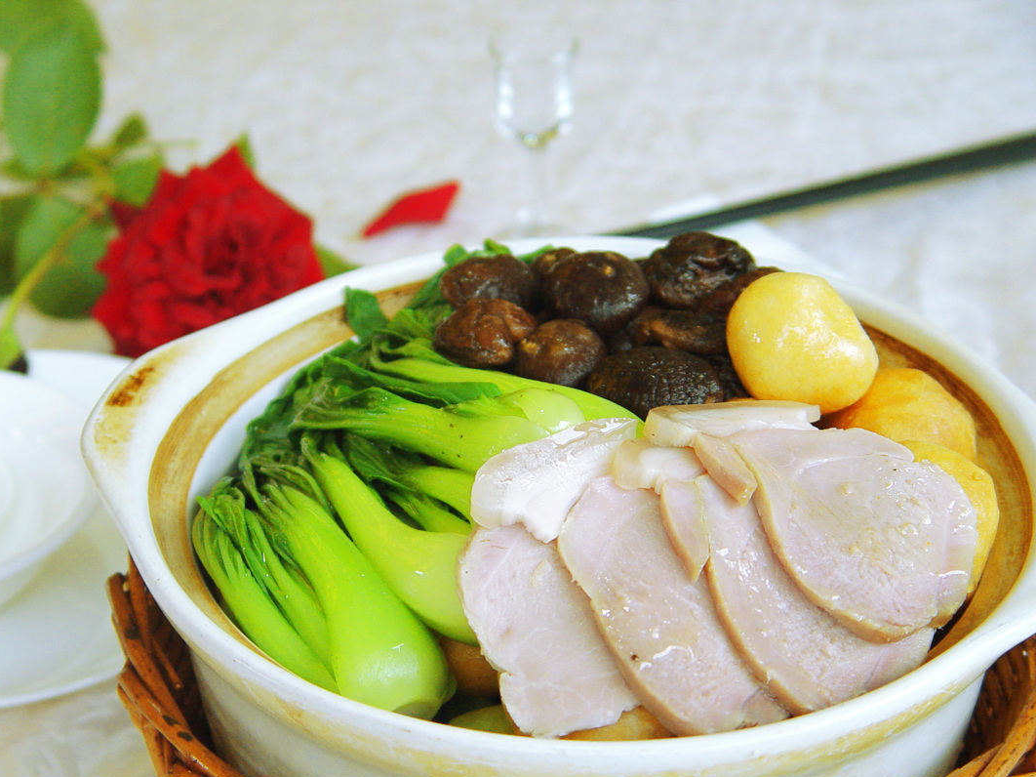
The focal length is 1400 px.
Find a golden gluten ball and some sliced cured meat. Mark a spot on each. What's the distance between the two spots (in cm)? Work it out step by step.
Golden gluten ball: pixel (800, 342), depth ≈ 35.9 cm
Sliced cured meat: pixel (657, 615), depth ≈ 30.3 cm
Difference across the image ≈ 7.7 cm
Depth difference = 35.9 - 30.3 = 5.6 cm
Straight-line distance = sqrt(difference across the image^2 + depth difference^2) = sqrt(7.7^2 + 5.6^2) = 9.5 cm
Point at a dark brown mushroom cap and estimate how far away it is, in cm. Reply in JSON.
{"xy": [656, 380], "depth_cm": 36.2}
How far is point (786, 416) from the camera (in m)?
0.336
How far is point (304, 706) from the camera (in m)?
0.290
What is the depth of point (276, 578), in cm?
35.2
